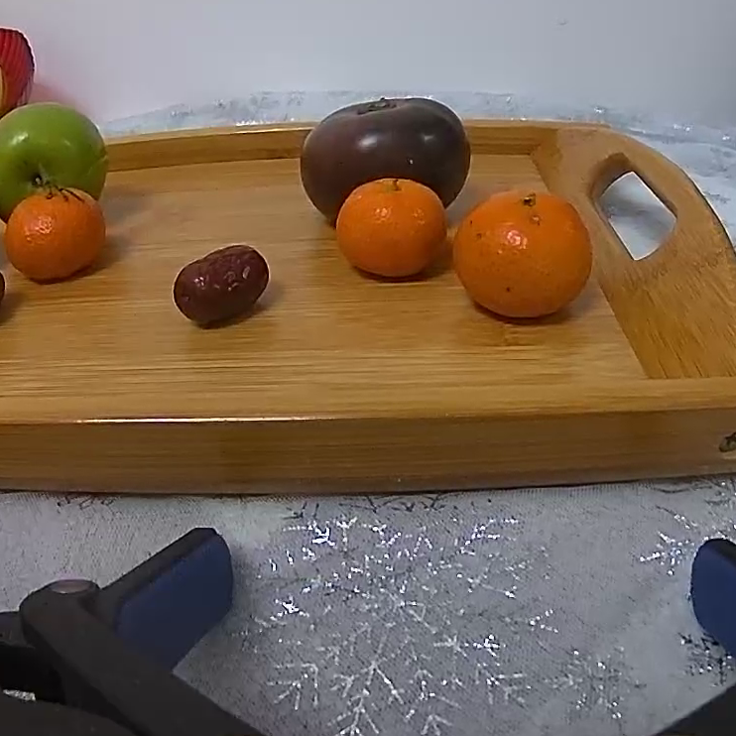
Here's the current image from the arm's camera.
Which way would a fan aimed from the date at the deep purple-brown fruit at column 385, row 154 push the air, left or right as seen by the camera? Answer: right
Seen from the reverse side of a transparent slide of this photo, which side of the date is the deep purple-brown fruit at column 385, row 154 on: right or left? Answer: left
